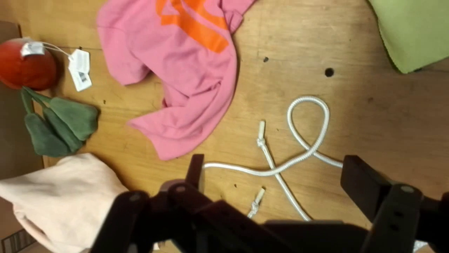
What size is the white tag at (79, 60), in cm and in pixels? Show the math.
Real size ≈ 3.3 cm
Opposite edges: (77, 70), (83, 50)
Size in pixels = √((83 - 77)² + (70 - 50)²) = 21 px
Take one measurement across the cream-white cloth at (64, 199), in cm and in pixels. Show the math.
Real size ≈ 16.7 cm
Opposite edges: (25, 229), (108, 166)
Size in pixels = √((108 - 25)² + (229 - 166)²) = 104 px
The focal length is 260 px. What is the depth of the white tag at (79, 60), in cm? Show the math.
Distance = focal length × real size / size in pixels = 260 × 3.3 / 21 = 40.9 cm
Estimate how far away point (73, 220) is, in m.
0.355
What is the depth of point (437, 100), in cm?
24.5
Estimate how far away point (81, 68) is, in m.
0.400
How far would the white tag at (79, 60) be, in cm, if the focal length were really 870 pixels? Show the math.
Distance = focal length × real size / size in pixels = 870 × 3.3 / 21 = 136.7 cm
